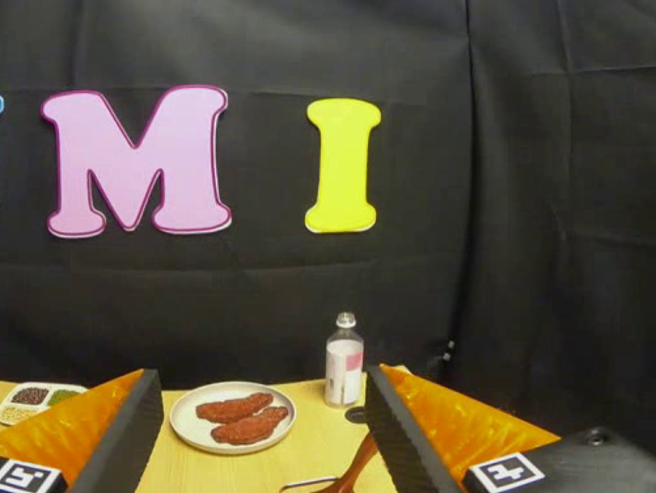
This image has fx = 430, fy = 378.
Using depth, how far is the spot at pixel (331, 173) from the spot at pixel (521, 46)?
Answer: ~0.616 m
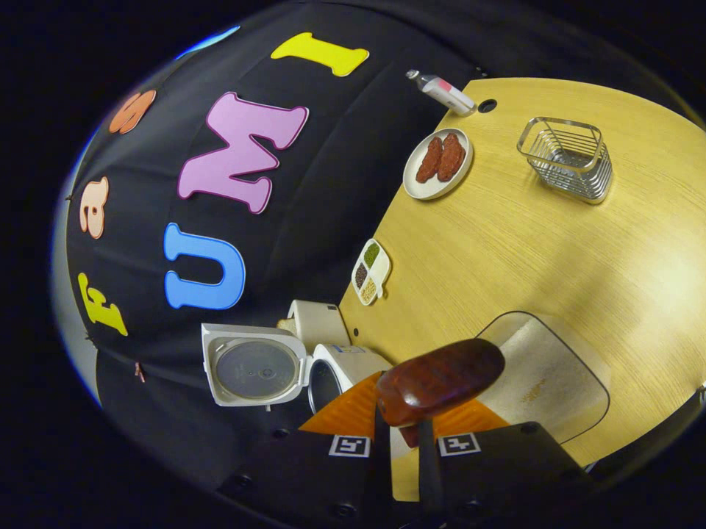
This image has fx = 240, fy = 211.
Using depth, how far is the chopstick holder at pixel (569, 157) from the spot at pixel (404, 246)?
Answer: ~0.408 m
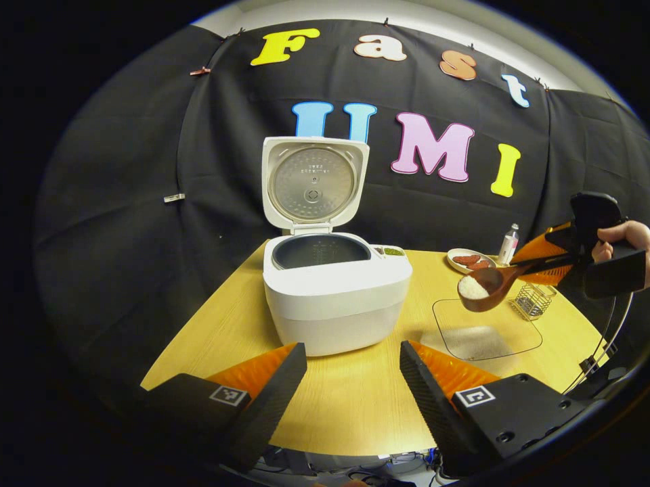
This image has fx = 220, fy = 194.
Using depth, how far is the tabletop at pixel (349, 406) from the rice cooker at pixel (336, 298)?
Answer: ~0.195 m
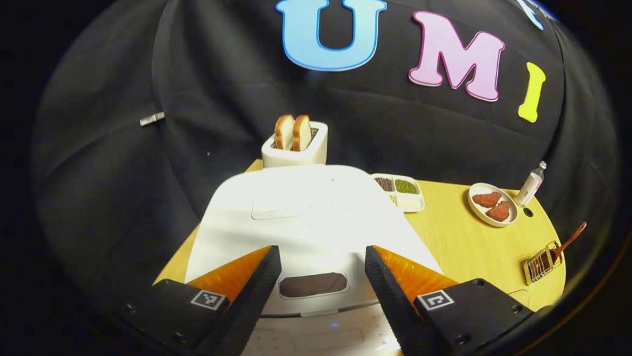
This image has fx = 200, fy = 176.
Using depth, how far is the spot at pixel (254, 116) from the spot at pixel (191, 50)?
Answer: ~0.390 m
